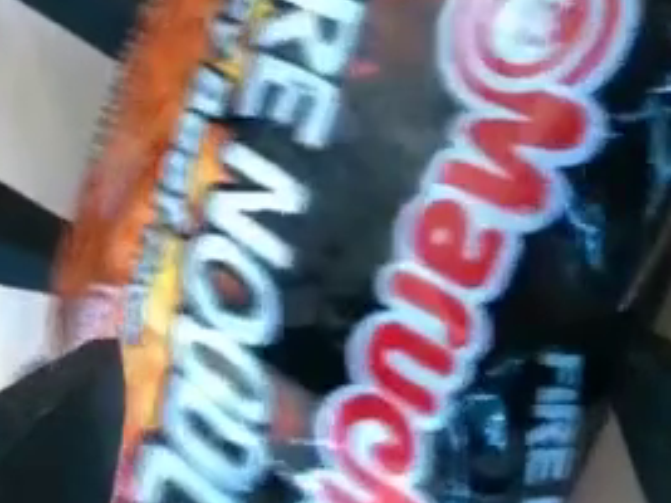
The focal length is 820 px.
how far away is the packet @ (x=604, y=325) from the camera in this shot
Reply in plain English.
Estimated at 91 millimetres.

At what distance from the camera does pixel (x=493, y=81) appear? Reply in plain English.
Depth: 86 millimetres.

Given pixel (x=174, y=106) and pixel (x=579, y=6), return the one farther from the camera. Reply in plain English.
Looks like pixel (x=174, y=106).

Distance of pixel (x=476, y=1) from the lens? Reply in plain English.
The camera is 88 millimetres from pixel (x=476, y=1).

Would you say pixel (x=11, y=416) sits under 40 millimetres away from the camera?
No

